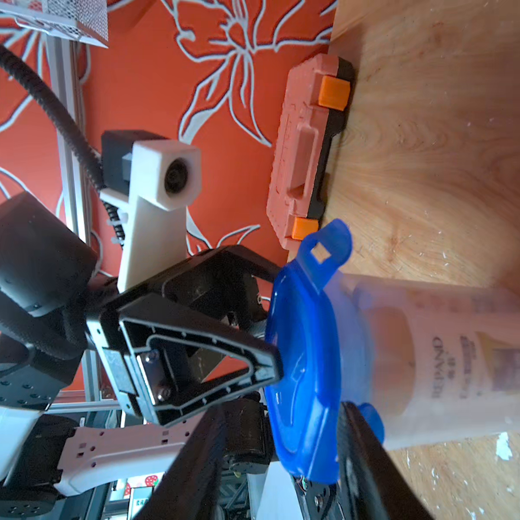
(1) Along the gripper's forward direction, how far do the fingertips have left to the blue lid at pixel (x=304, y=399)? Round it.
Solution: Something like 0.02 m.
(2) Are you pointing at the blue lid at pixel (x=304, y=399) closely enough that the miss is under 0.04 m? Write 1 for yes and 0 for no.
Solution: 1
